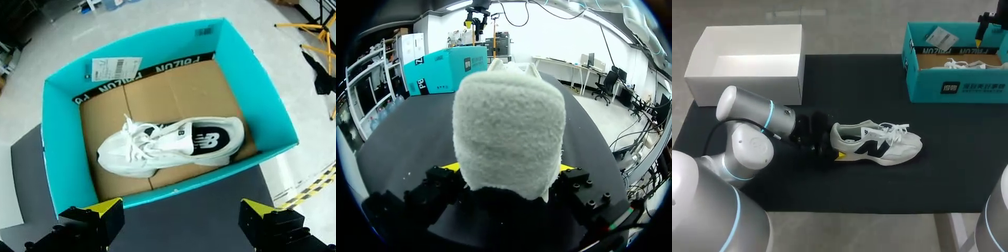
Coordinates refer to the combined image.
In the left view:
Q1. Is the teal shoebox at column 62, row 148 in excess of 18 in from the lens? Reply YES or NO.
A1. NO

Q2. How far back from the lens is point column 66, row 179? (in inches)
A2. 10.0

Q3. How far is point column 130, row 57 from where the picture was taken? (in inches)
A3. 12.8

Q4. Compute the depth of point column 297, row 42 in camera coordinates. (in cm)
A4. 134.3

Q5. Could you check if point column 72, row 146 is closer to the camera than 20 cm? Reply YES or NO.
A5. NO

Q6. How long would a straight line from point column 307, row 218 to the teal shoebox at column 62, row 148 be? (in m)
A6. 1.659

